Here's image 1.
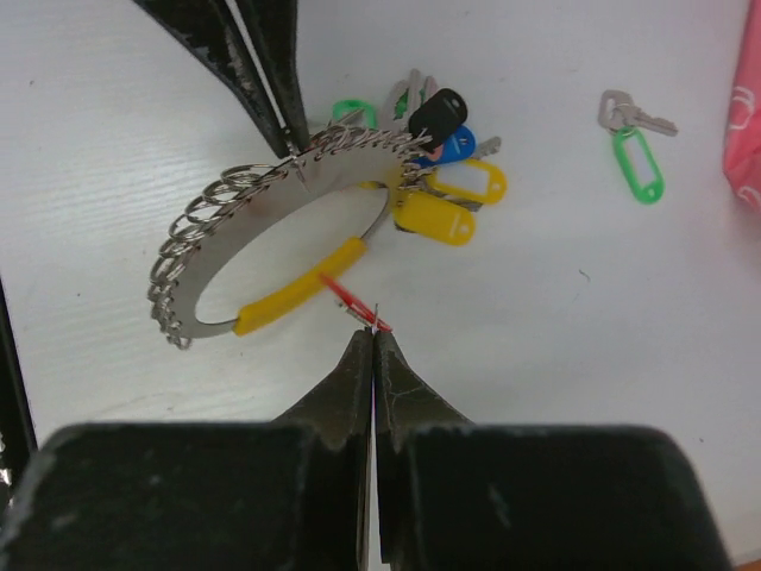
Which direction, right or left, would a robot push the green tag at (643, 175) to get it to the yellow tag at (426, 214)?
left
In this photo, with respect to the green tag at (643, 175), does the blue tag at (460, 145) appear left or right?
left
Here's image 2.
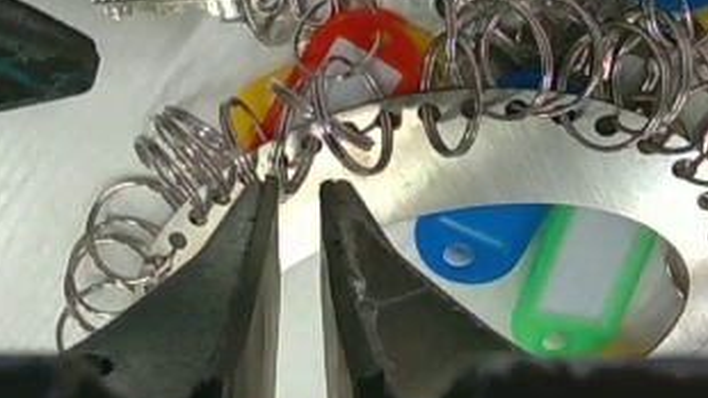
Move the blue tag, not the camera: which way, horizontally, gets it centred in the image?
left
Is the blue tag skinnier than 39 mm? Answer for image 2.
yep
